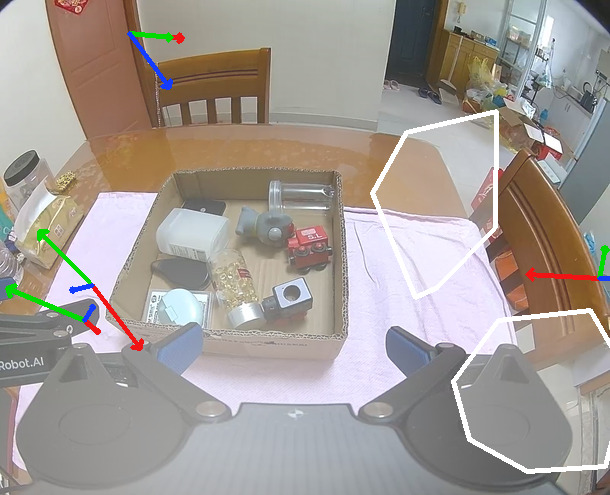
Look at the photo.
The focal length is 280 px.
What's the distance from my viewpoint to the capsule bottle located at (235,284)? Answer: 29.6cm.
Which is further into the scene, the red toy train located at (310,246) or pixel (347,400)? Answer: The red toy train located at (310,246).
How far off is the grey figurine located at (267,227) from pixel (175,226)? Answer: 11.8cm.
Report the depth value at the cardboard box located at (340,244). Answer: 31.3cm.
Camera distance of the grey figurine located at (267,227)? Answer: 34.3cm.
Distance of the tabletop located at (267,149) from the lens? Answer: 53.4cm.
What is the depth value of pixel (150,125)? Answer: 193.2cm.
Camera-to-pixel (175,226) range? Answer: 33.6cm.
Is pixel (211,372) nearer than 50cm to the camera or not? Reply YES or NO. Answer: YES.
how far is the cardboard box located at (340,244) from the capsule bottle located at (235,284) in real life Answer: 12.3cm.
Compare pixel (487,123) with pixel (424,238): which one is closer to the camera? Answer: Pixel (424,238).
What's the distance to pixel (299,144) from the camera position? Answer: 54.5cm.
